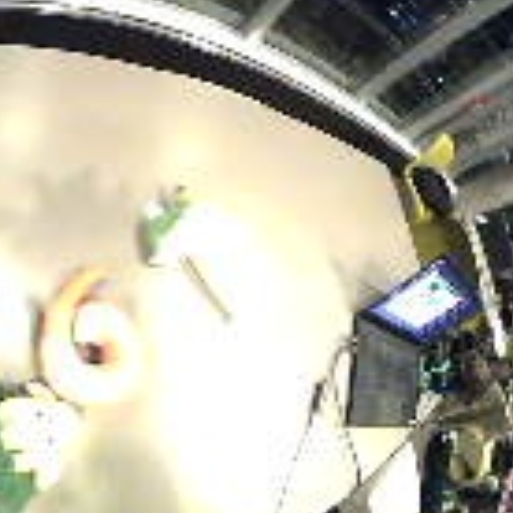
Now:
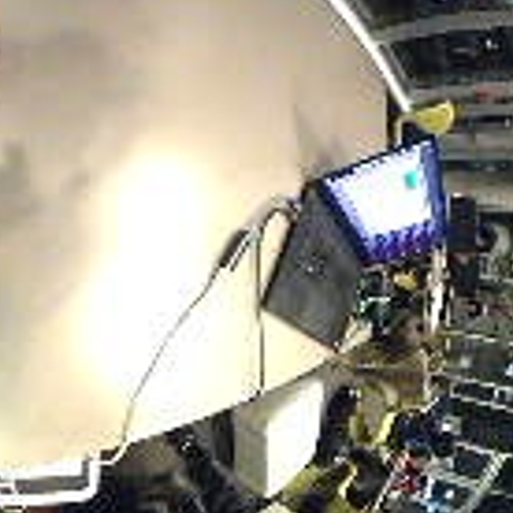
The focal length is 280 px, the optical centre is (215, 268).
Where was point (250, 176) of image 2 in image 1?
[317, 334]
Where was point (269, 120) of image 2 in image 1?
[317, 285]
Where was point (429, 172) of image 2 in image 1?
[448, 276]
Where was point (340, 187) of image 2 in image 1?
[383, 310]
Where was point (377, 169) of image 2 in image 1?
[407, 289]
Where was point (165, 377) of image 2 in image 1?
[292, 497]
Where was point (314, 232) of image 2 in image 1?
[372, 350]
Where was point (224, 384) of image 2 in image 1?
[332, 488]
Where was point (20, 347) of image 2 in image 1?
[203, 510]
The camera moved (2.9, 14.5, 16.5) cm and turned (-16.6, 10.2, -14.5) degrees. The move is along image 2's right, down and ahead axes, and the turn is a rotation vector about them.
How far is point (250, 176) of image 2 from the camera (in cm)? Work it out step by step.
Same point in image 1: (317, 334)
Lens distortion: too large to triangulate
Estimated depth ≈ 39.9 cm
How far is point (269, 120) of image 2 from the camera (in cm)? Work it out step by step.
Same point in image 1: (317, 285)
Lens distortion: too large to triangulate
Estimated depth ≈ 41.5 cm
